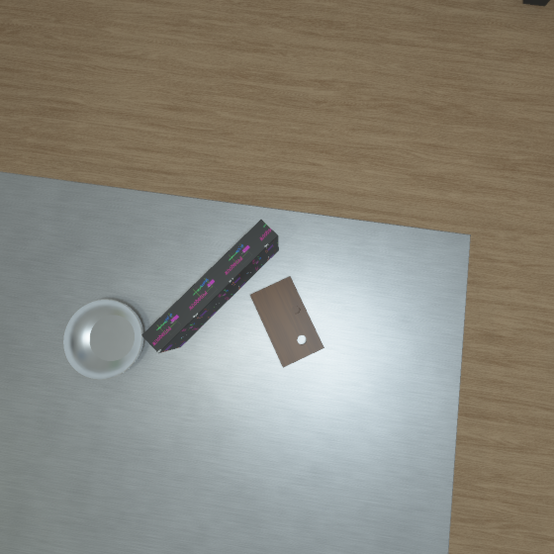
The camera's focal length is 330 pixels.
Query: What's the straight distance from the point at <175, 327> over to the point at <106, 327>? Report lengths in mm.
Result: 161 mm
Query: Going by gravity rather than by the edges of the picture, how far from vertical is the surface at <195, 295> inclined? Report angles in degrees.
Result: 90 deg
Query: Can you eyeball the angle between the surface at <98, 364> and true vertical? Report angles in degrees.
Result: 57 deg
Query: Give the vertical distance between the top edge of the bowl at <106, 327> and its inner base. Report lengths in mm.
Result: 27 mm
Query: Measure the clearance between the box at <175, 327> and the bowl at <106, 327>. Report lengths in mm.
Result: 25 mm
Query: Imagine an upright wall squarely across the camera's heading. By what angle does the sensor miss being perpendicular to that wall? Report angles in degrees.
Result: 7 deg
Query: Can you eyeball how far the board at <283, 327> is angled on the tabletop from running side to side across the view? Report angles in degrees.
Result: 65 deg
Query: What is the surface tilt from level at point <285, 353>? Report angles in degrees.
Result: 0 deg
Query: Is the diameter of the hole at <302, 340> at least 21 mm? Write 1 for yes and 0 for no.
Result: 0
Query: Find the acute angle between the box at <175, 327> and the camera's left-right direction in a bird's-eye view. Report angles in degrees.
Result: 45 deg
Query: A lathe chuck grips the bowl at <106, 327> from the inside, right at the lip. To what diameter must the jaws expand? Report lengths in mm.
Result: 112 mm
